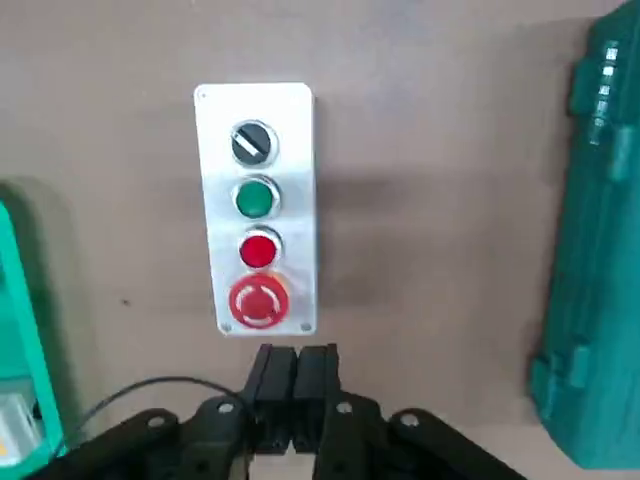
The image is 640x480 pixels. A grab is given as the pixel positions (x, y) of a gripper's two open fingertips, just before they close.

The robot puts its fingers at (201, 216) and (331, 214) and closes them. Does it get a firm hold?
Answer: Yes

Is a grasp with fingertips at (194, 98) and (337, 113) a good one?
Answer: No

